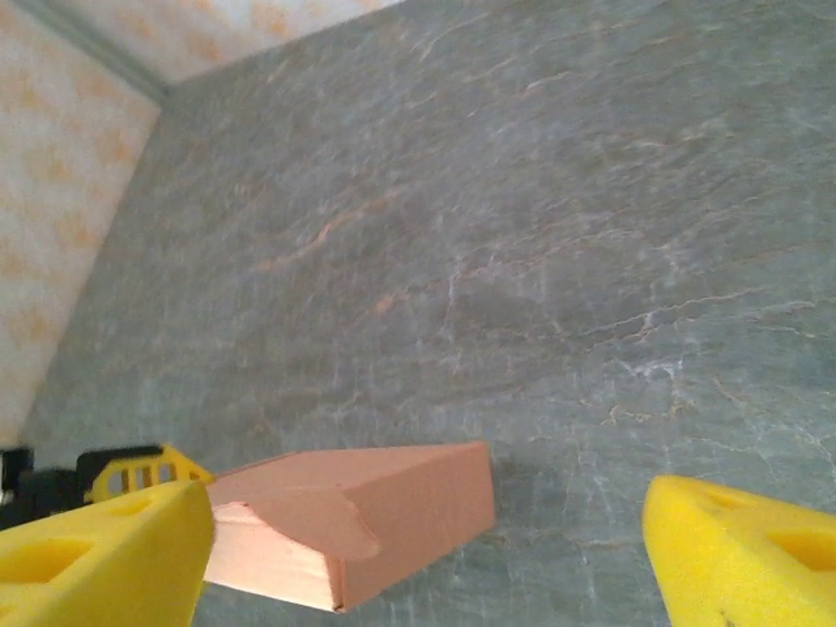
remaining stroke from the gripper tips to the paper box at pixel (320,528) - 2.1 in.
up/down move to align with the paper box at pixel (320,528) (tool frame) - Down 2.7 in.
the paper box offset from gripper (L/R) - Left 1.4 in.
